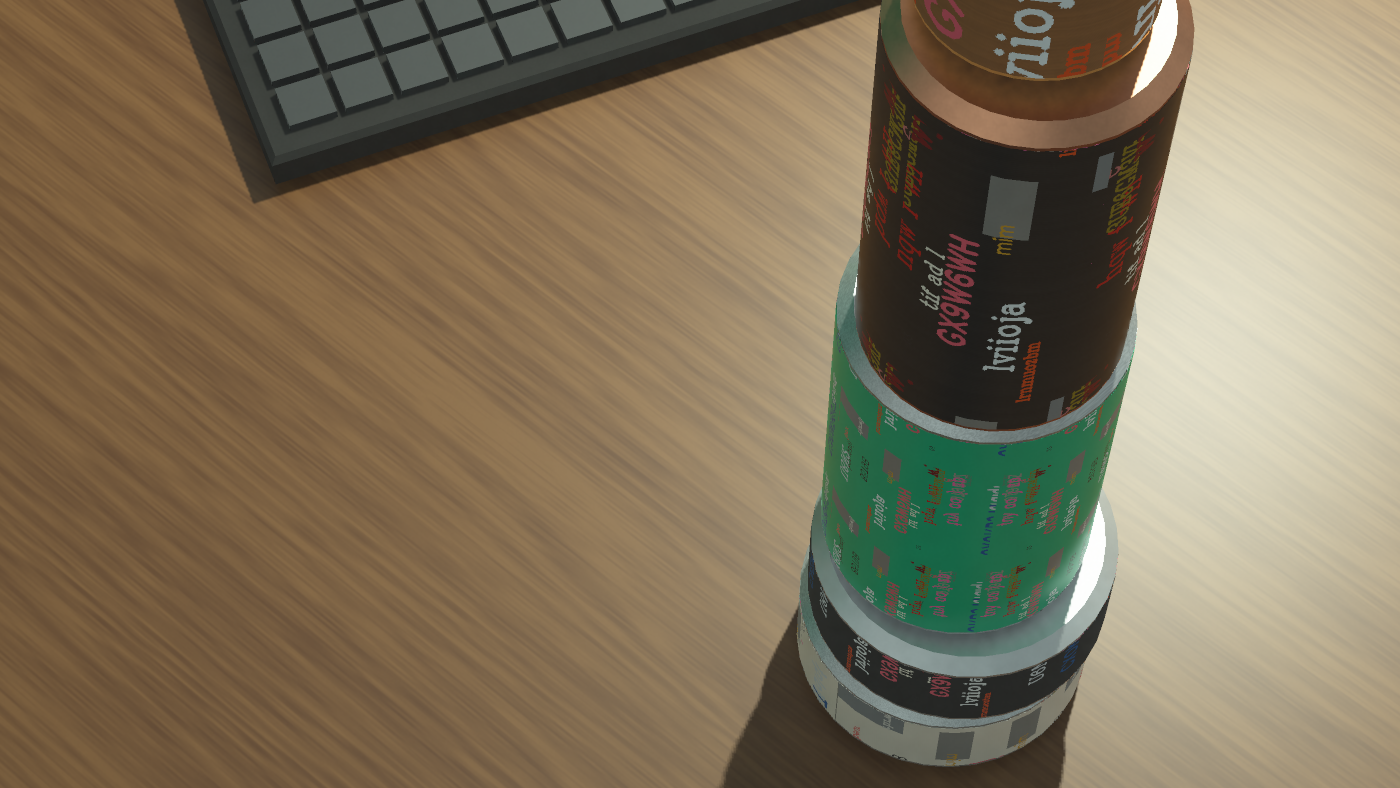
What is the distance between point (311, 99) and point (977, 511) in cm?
32.0

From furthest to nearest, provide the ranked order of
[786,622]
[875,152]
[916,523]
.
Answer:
1. [786,622]
2. [916,523]
3. [875,152]

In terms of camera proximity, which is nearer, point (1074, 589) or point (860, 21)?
point (1074, 589)

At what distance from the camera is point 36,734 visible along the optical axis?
87.2 centimetres

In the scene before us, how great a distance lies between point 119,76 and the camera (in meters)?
0.99

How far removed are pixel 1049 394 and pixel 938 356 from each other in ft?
0.10

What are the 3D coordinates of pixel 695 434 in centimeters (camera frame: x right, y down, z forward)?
(-0.1, 1.2, 92.5)

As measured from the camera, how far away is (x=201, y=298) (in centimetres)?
95.0

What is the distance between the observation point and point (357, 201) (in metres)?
0.97

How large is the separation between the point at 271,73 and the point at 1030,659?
33.2 centimetres

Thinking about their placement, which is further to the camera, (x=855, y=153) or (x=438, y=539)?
(x=855, y=153)

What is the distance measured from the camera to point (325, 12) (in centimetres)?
98.8

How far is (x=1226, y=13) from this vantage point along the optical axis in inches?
39.77

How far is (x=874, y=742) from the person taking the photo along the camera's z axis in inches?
33.91

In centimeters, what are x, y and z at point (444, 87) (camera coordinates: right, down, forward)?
(-8.3, -10.0, 97.6)

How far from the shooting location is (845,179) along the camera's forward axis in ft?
3.20

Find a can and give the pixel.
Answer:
(1009, 221)

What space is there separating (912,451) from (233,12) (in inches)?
14.14
